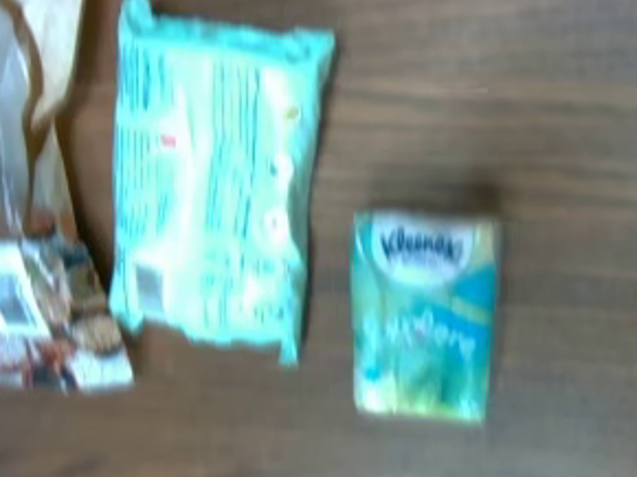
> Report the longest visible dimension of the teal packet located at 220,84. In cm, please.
12.0 cm
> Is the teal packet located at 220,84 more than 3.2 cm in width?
yes
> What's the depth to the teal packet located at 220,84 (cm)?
24.4 cm
